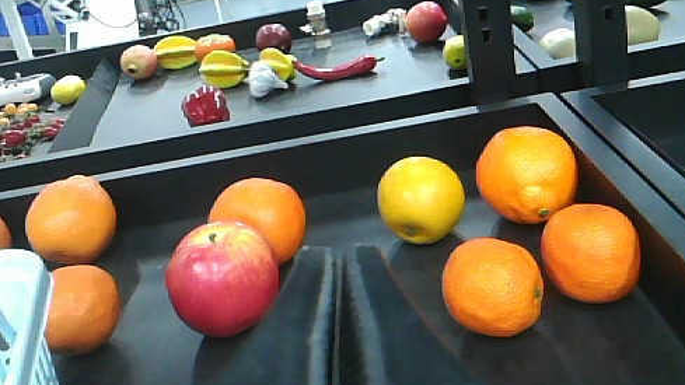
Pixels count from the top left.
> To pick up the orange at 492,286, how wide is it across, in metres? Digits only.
0.075
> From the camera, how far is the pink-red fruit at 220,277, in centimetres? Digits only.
57.5
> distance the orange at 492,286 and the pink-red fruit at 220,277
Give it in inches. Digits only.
8.6
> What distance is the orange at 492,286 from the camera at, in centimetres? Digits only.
51.2
